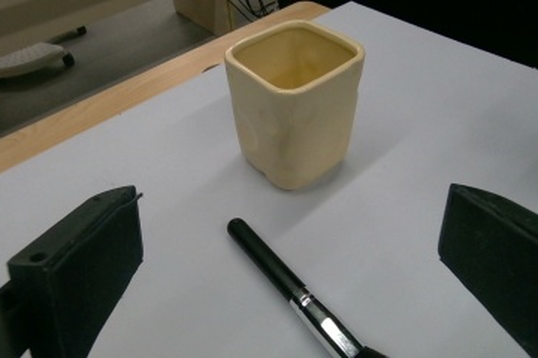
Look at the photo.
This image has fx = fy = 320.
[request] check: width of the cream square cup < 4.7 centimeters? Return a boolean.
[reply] false
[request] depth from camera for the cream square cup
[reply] 20.5 centimeters
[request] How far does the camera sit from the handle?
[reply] 23.0 centimeters
